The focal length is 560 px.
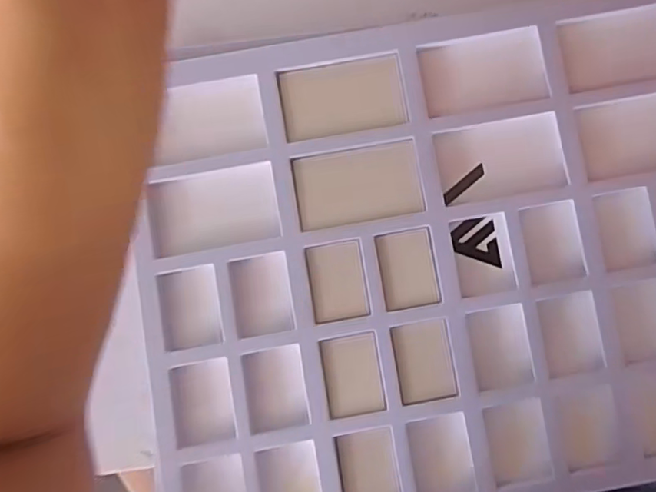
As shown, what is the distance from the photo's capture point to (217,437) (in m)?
0.415

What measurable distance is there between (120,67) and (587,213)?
0.998 feet

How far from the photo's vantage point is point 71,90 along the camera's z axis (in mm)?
182

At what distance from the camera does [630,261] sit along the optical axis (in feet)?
1.180

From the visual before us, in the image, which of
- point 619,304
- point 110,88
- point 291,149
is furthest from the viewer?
point 291,149

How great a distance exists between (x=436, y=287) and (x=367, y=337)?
0.194 feet

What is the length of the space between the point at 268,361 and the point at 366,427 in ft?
0.266

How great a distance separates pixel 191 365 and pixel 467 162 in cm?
23.9

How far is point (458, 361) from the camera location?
38.3cm

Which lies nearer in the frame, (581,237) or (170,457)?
(581,237)

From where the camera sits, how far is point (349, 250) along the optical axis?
15.83 inches

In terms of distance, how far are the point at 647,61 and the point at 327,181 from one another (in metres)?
0.247

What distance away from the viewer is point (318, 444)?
40.2 cm

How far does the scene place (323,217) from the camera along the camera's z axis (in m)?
0.411

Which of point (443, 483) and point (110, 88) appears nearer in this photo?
point (110, 88)

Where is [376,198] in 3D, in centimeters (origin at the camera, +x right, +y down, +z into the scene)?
(3.7, -3.4, 40.4)

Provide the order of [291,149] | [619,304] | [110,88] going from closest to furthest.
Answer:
1. [110,88]
2. [619,304]
3. [291,149]

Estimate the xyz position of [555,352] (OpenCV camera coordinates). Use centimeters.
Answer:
(15.8, 7.5, 36.9)

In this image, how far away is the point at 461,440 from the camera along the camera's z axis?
1.248 feet

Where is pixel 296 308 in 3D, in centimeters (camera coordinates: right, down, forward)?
(-1.8, 4.3, 40.6)

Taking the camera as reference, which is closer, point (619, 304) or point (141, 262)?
point (619, 304)

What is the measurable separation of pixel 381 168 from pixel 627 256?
186mm

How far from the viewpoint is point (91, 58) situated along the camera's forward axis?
0.180m
